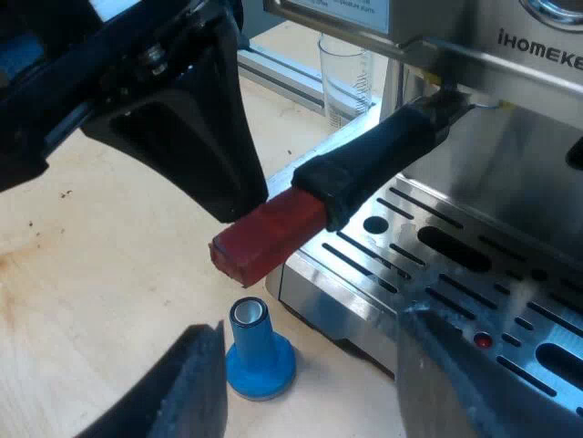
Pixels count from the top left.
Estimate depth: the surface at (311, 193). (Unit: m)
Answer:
0.237 m
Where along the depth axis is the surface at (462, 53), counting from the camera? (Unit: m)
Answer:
0.222 m
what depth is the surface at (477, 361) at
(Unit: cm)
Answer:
9.4 cm
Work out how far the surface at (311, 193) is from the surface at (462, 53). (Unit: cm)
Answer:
8.2 cm
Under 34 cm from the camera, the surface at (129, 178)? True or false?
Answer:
false
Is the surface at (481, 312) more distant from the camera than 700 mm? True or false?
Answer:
false
